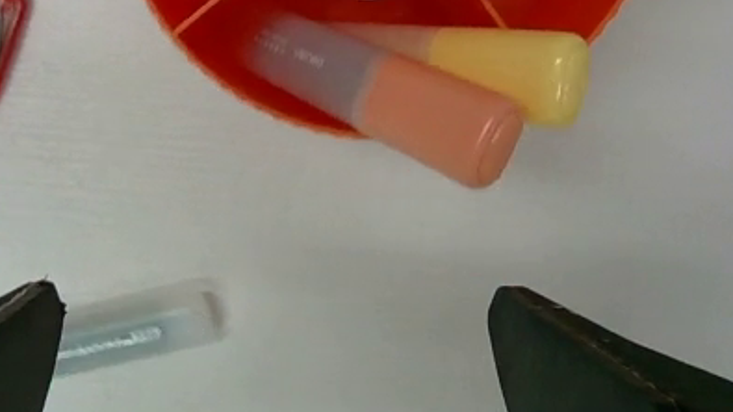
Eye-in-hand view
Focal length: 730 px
1. left or right for the yellow highlighter at pixel (539, 69)
Right, judging by the image.
2. Is the gripper currently to the right of the red pen at pixel (10, 8), so that it must move left? Yes or no?
Yes
3. Going 0.31 metres along the direction the fingers point: short of the red pen at pixel (10, 8) still? Yes or no?
No
4. Along the approach direction, how far is the yellow highlighter at pixel (539, 69) past the fingertips? (Unit: m) A rough figure will do.
I'd say 0.05 metres.
